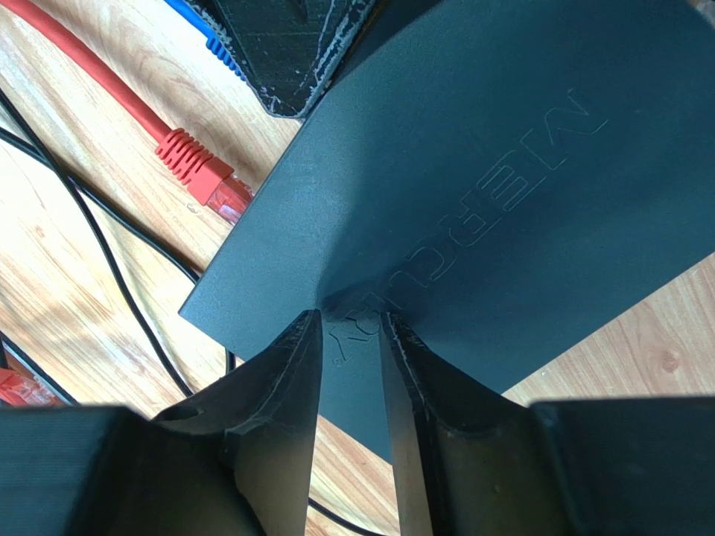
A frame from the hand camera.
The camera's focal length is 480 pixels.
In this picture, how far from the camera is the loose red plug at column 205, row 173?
About 15 centimeters.
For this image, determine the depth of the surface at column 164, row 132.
Approximately 15 centimeters.
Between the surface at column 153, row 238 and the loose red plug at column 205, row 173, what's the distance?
About 5 centimeters.
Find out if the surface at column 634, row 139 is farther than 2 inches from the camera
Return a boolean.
True
